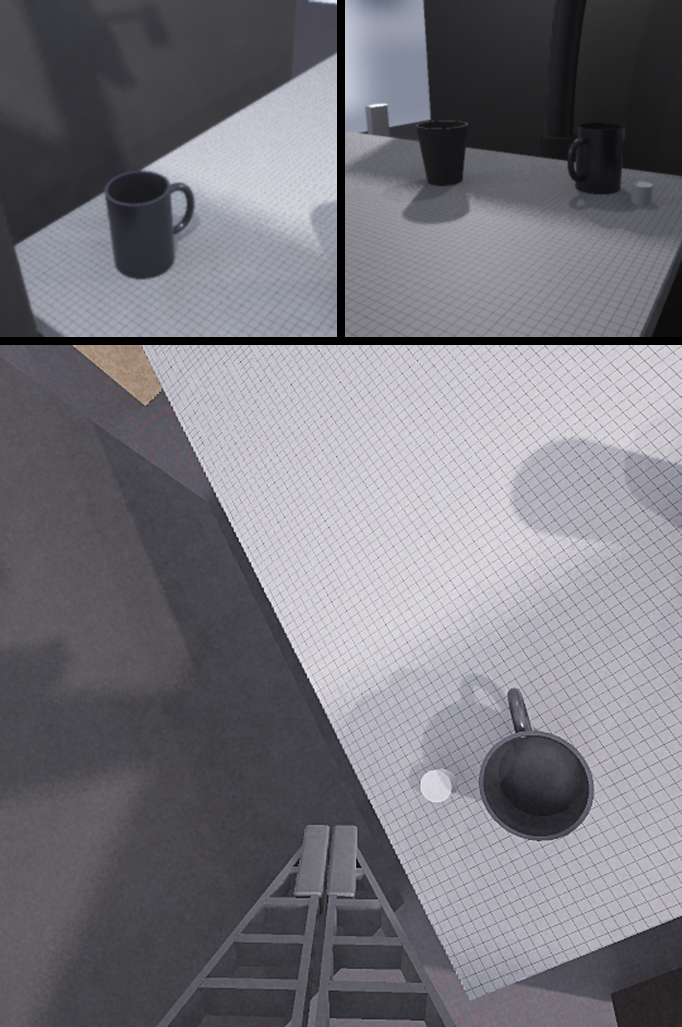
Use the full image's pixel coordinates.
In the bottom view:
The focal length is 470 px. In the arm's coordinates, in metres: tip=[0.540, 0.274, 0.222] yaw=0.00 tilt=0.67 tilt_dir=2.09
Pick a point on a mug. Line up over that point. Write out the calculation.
Mug: pixel (534, 781)
Where the gripper would land if lowered straight down: (485, 773)
Gap right in the image ≈ 0.042 m
Gap up in the image ≈ -0.005 m
Image right, in the arm's axes = (cos(yaw), sin(yaw)) = (cos(0.00), sin(0.00)) = (1.000, 0.000)
Image up, in the arm's axes = (-sin(yaw), cos(yaw)) = (0.000, 1.000)
Move = gap right × image right + gap up × image up = 0.042 × (1.000, 0.000) + (-0.005) × (0.000, 1.000) = (0.042, -0.005) m
New position = tip + move = (0.540, 0.274) + (0.042, -0.005) = (0.582, 0.269) m
Length of the move = √(0.042² + (-0.005)²) = 0.042 m
Lined up to begin with (within 0.02 m)? 0.042 ≥ 0.02, so no
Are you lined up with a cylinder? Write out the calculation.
Cylinder: pixel (438, 784)
Where the gripper would land if lowered straight down: (485, 773)
Gap right in the image ≈ -0.037 m
Gap up in the image ≈ -0.010 m
Image right, in the arm's axes = (cos(yaw), sin(yaw)) = (cos(0.00), sin(0.00)) = (1.000, 0.000)
Image up, in the arm's axes = (-sin(yaw), cos(yaw)) = (0.000, 1.000)
Move = gap right × image right + gap up × image up = -0.037 × (1.000, 0.000) + (-0.010) × (0.000, 1.000) = (-0.037, -0.010) m
New position = tip + move = (0.540, 0.274) + (-0.037, -0.010) = (0.503, 0.264) m
Length of the move = √((-0.037)² + (-0.010)²) = 0.038 m
Lined up (within 0.02 m)? 0.038 ≥ 0.02, so no
